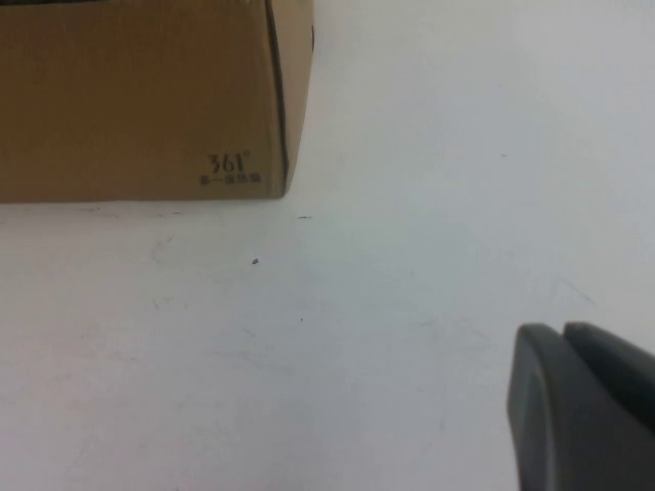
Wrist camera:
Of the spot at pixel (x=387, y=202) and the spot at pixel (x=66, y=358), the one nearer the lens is the spot at pixel (x=66, y=358).
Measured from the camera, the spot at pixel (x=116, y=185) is 38 cm away.
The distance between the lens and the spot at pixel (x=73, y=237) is 36 cm.
